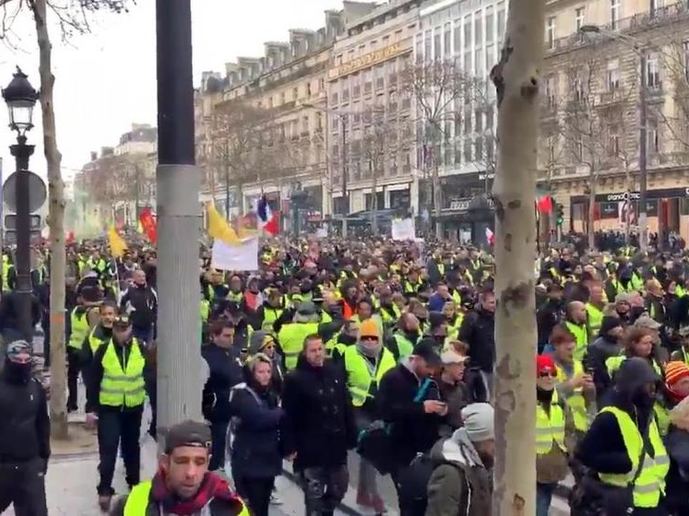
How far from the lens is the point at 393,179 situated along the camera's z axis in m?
72.3

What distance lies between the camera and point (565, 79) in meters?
49.9

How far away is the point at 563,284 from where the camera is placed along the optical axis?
15306 millimetres

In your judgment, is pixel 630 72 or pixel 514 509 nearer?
pixel 514 509

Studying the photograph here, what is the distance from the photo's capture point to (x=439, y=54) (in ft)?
223

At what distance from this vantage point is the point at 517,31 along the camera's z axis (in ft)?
12.4

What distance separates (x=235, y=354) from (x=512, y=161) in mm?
5760

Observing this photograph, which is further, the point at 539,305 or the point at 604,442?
the point at 539,305

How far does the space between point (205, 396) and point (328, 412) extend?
5.76ft

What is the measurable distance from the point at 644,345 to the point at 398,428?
1.89m

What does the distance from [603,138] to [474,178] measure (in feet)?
57.5

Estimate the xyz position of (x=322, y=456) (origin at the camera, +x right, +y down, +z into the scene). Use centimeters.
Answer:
(-15, 138, 710)

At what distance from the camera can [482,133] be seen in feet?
193

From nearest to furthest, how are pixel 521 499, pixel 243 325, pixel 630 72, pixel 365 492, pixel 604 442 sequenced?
1. pixel 521 499
2. pixel 604 442
3. pixel 365 492
4. pixel 243 325
5. pixel 630 72

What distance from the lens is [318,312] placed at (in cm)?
1154

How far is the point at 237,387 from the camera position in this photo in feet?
23.5

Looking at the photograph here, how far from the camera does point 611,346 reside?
8690mm

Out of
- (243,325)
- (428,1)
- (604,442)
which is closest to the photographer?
(604,442)

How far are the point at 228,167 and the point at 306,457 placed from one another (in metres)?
62.5

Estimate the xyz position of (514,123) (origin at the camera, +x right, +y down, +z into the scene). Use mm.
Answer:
(620, -490, 3735)

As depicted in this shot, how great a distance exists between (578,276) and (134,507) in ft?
40.8

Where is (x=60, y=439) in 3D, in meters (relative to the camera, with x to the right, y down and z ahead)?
(-3.00, 1.93, 10.85)

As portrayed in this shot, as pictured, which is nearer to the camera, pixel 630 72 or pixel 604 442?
pixel 604 442
